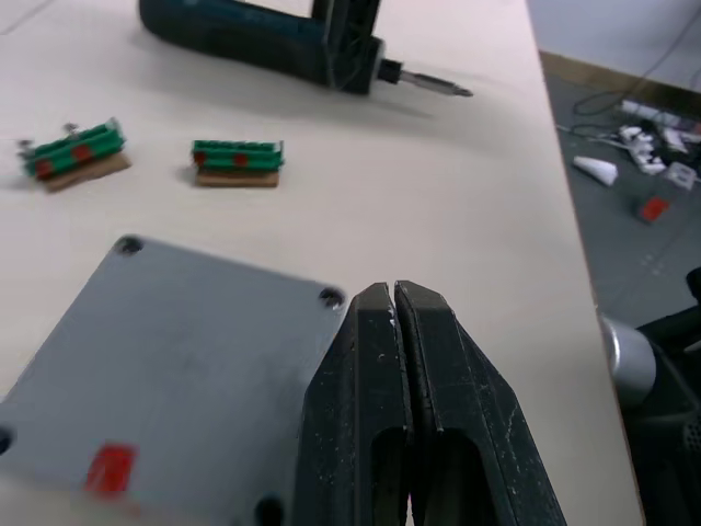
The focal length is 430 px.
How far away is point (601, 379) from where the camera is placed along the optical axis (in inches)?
7.38

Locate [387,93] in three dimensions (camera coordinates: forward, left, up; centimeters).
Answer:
(29.7, -2.4, 11.5)

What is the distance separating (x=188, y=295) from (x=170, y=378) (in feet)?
0.086

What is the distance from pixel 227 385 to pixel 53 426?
0.040m

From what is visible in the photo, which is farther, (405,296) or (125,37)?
(125,37)

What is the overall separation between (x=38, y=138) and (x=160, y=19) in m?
0.115

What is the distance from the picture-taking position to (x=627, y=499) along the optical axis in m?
0.158

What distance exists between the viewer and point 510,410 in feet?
0.203

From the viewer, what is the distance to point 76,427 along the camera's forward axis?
0.101 metres

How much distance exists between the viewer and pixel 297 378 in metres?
0.117

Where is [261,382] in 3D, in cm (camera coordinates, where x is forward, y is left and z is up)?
(11.4, 2.4, -3.2)

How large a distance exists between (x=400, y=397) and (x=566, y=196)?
0.807 feet

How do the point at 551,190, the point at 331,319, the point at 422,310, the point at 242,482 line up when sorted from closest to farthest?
the point at 422,310, the point at 242,482, the point at 331,319, the point at 551,190

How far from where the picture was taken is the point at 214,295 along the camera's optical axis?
0.424 ft

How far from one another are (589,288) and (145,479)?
0.212 m

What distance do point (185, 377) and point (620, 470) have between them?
163 mm

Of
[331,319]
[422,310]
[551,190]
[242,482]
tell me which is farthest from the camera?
[551,190]

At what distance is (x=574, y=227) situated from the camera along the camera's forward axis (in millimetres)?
247

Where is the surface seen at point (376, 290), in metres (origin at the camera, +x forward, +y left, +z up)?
(0.086, -0.005, -0.006)

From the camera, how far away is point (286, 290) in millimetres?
134

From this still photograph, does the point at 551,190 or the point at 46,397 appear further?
the point at 551,190

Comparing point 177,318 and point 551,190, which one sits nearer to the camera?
point 177,318

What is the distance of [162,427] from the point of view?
0.340ft
